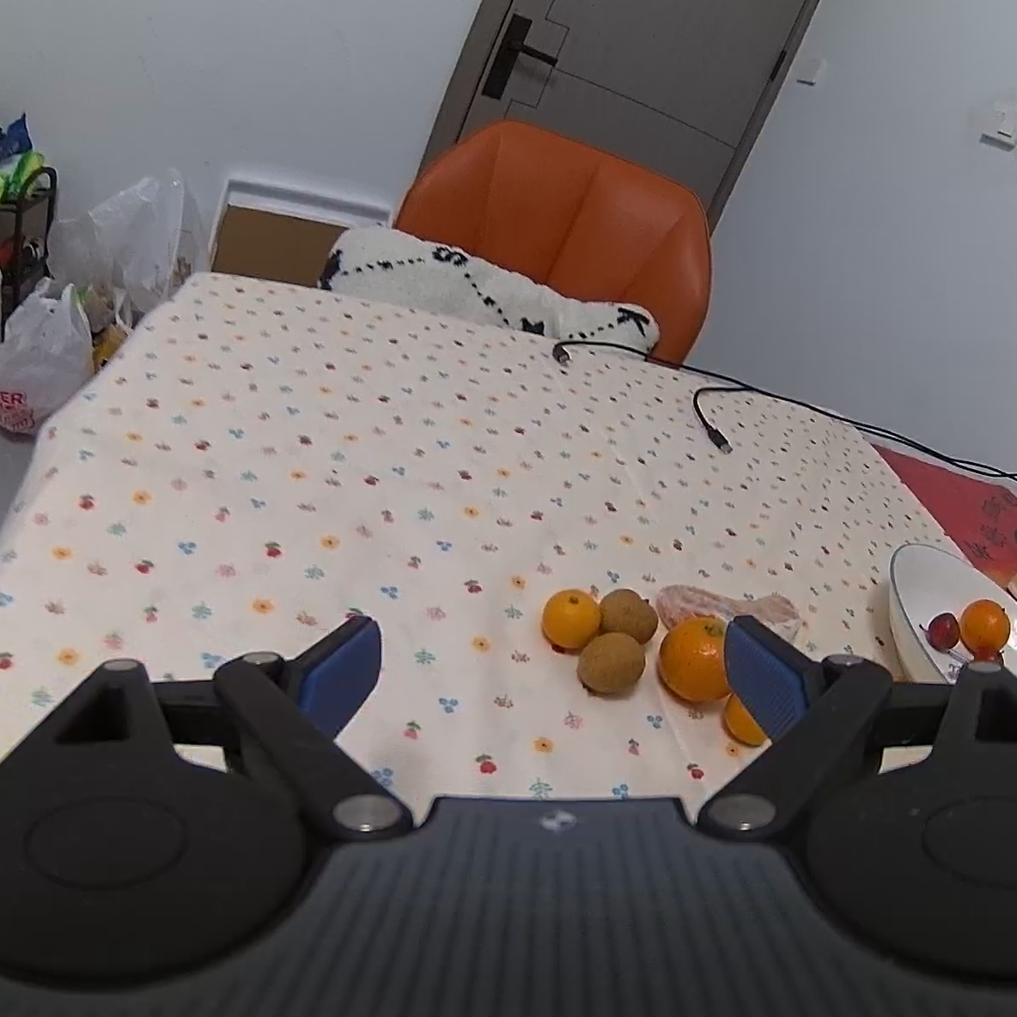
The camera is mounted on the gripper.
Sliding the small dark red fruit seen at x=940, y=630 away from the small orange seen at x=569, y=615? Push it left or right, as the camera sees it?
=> right
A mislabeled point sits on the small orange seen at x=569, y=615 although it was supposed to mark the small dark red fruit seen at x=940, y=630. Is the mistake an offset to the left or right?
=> left
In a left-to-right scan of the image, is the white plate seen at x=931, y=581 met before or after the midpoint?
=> after
